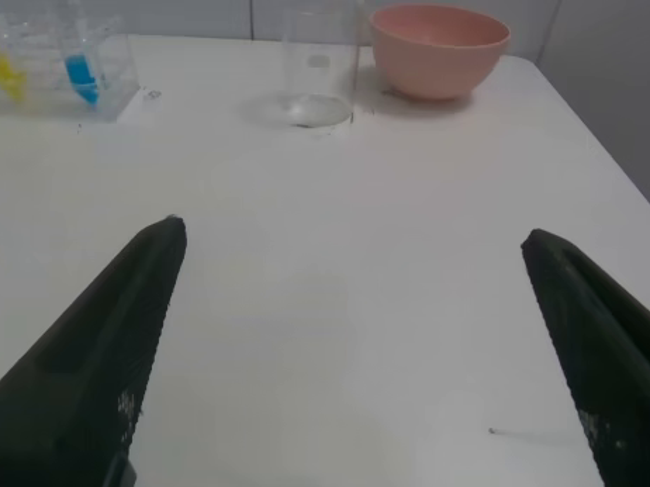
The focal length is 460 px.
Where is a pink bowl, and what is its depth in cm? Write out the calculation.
Position in the image: (442, 57)
Edges: (374, 52), (502, 52)
Span in pixels = 502 - 374 = 128 px
Physical span ≈ 12.5 cm
Depth = focal length · physical span / span in pixels = 460 · 12.5 / 128 = 44.9 cm
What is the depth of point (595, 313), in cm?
9.0
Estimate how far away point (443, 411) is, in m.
0.23
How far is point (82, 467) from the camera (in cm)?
7.0
